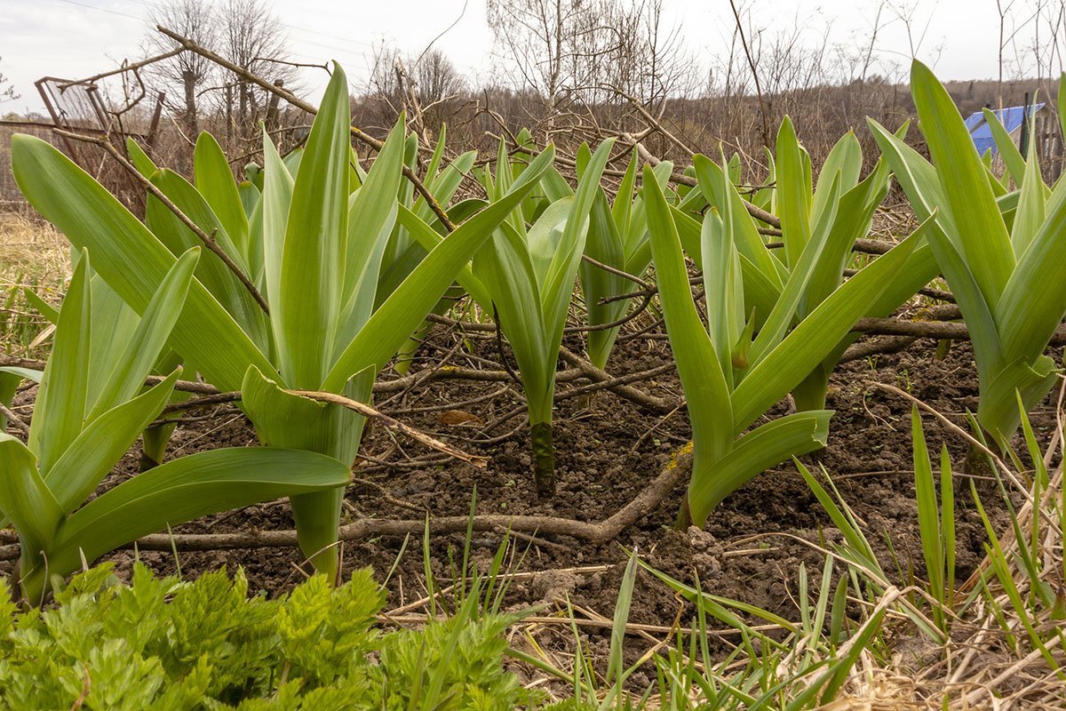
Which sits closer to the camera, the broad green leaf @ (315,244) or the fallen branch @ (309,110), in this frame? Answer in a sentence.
The broad green leaf is closest.
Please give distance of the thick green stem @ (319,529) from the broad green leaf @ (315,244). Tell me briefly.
Best guess: 28.0 cm.
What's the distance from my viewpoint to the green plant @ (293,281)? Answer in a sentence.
The camera is 88.8 cm from the green plant @ (293,281).
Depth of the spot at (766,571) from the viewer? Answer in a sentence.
It's 100.5 cm away.
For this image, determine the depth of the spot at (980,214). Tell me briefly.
Depth: 108.1 cm.
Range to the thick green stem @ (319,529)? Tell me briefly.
95.8 cm or so.
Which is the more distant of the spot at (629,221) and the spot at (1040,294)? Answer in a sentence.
The spot at (629,221) is the farther one.
